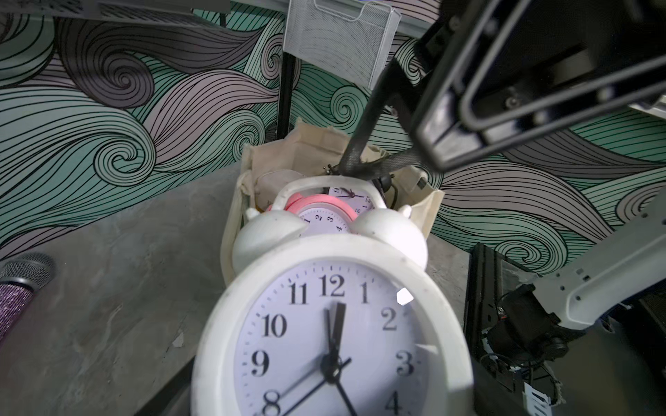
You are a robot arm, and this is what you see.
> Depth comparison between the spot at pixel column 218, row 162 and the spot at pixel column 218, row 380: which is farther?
the spot at pixel column 218, row 162
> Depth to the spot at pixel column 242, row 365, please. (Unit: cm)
approx. 6.7 centimetres
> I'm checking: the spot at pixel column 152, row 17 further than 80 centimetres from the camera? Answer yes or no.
no
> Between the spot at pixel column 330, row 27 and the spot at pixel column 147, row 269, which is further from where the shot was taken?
the spot at pixel column 330, row 27
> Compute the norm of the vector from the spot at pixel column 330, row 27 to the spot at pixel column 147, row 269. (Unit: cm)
approx. 62.1 centimetres
